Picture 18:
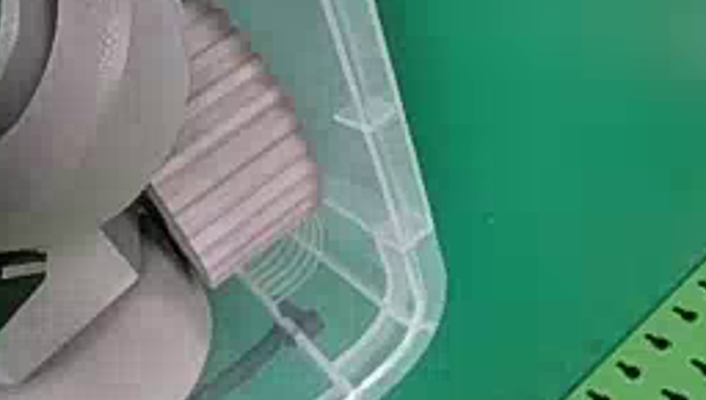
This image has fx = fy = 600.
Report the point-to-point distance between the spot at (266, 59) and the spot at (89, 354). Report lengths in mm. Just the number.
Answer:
108
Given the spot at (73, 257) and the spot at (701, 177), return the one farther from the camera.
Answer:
spot at (701, 177)
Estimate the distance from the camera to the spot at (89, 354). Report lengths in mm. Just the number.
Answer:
181
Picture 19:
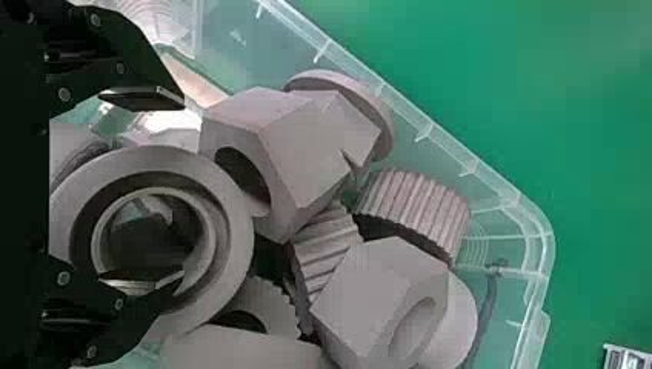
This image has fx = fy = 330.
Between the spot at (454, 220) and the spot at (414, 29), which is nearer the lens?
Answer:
spot at (454, 220)
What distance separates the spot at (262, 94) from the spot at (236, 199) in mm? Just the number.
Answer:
70
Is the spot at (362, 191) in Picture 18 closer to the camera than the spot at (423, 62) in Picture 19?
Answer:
yes
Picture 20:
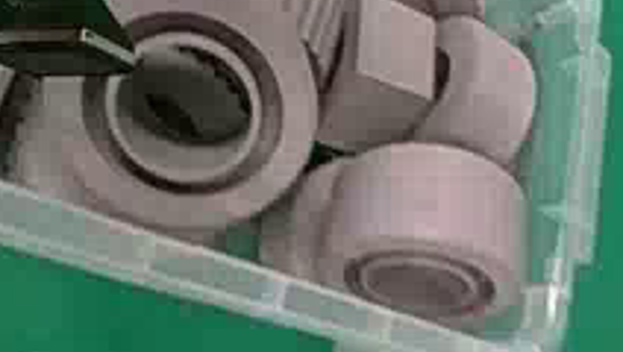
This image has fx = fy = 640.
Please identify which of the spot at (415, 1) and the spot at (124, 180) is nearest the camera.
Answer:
spot at (124, 180)
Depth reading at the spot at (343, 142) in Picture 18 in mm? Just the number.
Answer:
183
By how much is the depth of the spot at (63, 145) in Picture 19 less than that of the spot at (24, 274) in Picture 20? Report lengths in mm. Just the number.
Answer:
122
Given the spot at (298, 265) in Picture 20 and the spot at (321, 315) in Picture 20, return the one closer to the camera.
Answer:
spot at (321, 315) in Picture 20
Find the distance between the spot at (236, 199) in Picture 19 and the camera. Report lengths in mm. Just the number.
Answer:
184
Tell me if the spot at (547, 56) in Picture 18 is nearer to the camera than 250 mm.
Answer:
no
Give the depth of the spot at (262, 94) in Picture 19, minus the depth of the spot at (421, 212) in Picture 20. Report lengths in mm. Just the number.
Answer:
-58
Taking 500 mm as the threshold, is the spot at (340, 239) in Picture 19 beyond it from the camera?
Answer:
no
